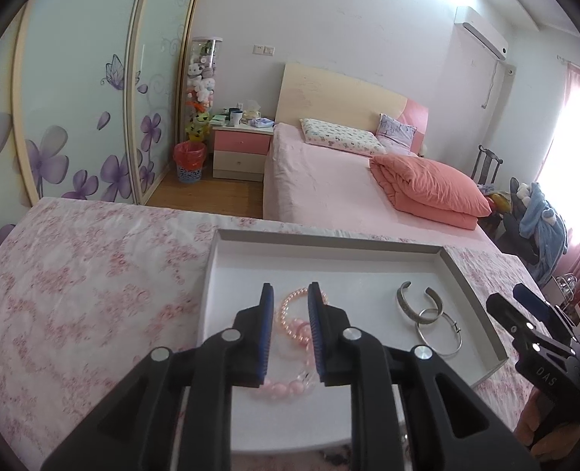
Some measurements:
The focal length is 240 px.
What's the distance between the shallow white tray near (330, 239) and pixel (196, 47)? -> 77.2 in
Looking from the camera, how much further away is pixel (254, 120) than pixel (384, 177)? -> 15.8 in
